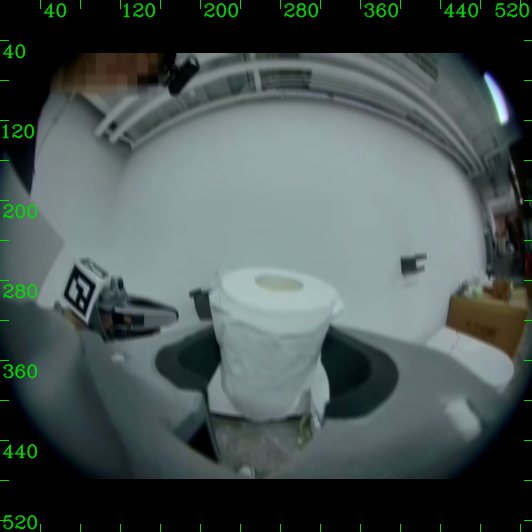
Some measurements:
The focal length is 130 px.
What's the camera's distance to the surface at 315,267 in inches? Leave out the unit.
22.9
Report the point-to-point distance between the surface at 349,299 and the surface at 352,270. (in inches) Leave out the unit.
6.0
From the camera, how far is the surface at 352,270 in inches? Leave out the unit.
22.5
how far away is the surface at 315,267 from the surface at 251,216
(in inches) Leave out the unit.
15.6
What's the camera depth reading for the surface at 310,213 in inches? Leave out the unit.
23.0
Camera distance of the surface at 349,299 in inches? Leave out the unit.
22.4
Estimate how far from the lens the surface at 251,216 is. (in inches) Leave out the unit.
23.3
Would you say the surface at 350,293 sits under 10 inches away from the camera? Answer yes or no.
No
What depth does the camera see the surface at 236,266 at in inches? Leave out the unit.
23.3
